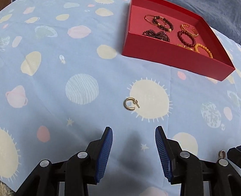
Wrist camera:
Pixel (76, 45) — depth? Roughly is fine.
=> Approximately 21 cm
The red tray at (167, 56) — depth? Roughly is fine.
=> Approximately 21 cm
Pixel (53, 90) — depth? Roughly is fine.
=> Approximately 16 cm
